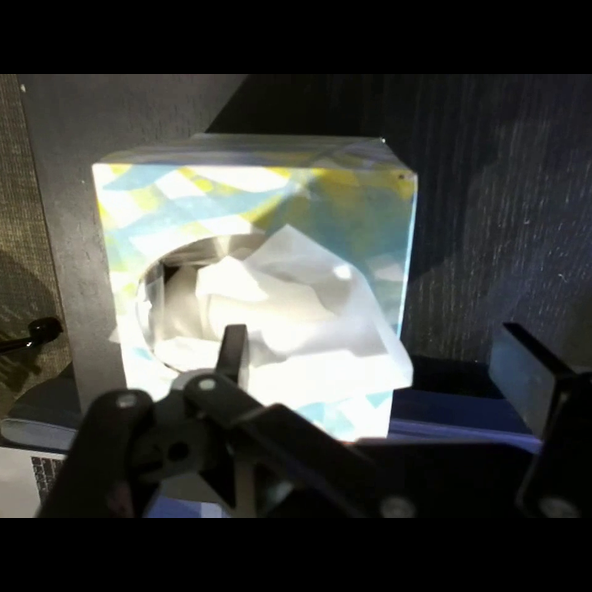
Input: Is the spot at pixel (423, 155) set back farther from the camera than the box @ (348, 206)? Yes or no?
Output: Yes.
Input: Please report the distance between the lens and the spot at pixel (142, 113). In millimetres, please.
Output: 272 millimetres from the camera.
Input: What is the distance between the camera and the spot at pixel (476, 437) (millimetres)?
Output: I'd estimate 265 millimetres.
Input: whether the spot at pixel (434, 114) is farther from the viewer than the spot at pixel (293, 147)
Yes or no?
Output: Yes.
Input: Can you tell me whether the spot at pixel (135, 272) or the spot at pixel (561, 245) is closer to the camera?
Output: Going with the spot at pixel (135, 272).
